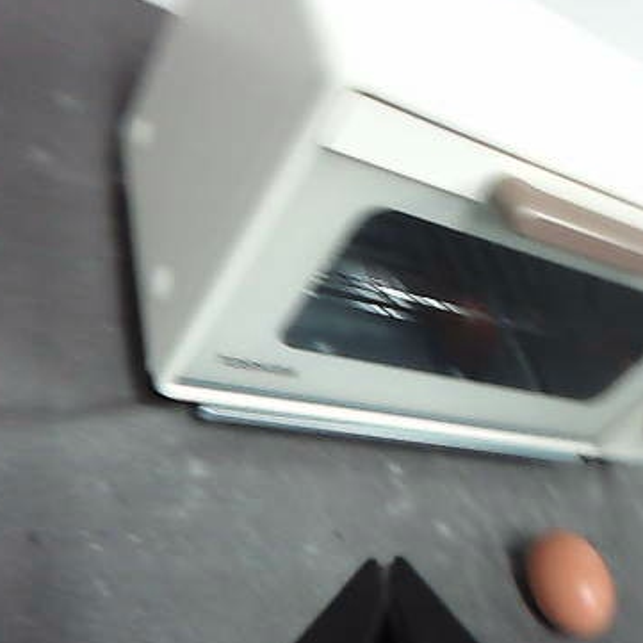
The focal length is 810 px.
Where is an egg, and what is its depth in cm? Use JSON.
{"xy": [572, 581], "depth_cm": 44.6}
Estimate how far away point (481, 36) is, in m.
0.38
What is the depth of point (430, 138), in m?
0.30
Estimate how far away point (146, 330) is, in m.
0.39
